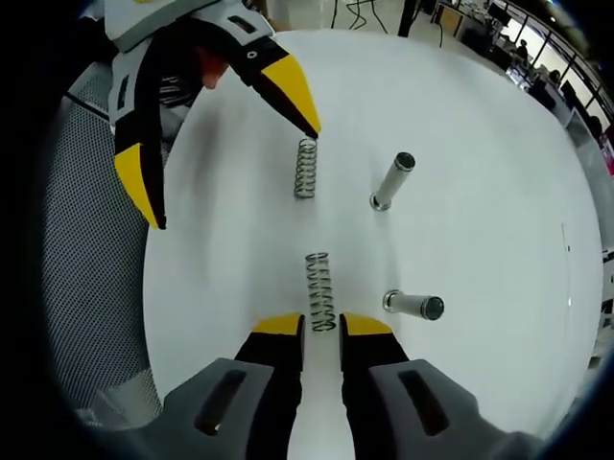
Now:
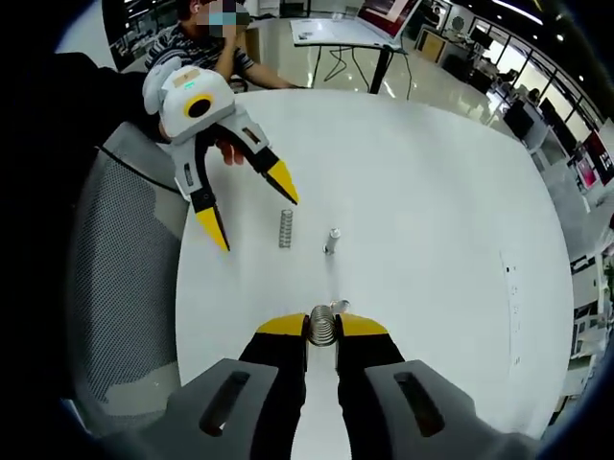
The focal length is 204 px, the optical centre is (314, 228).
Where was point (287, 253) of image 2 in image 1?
[305, 208]
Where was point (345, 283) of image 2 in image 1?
[407, 259]
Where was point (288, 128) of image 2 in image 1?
[302, 58]
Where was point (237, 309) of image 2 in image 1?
[219, 306]
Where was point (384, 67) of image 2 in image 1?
[409, 19]
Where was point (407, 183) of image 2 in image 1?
[465, 124]
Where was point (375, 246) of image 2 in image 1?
[445, 201]
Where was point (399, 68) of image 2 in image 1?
[415, 40]
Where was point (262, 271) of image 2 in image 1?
[261, 240]
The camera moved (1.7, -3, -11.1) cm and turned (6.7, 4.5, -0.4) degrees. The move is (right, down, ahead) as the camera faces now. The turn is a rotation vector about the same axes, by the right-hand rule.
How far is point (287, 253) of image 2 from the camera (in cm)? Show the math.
Same point in image 1: (305, 208)
Lens distortion: small
Without the rotation = (305, 208) rotated by (-6.7, -4.5, 0.4) degrees = (289, 232)
Disparity in y = 232 − 253 = -21 px
Pixels from centre = 232 − 228 = 4 px
Depth = (focal length × move down − pixels from centre × move ahead) ÷ disparity = (204 × (-3) − 4 × (-11.1)) ÷ (-21) = (-612 − (-44.4)) ÷ (-21) = -567.6 ÷ (-21) = 27.0 cm
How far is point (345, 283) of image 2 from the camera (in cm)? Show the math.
Same point in image 1: (407, 259)
Lens distortion: too large to triangulate
Depth ≈ 24.8 cm
